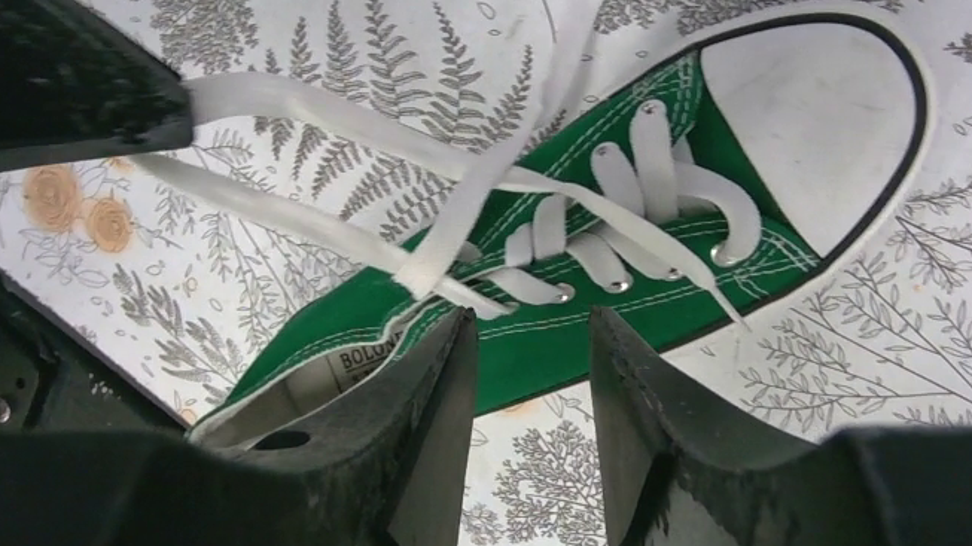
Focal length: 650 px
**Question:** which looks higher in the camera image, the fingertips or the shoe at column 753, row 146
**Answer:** the shoe at column 753, row 146

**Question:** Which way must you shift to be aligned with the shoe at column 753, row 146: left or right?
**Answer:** right

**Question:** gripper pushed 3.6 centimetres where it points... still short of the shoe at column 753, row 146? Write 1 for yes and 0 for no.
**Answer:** 1

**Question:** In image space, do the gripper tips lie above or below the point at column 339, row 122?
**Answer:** below

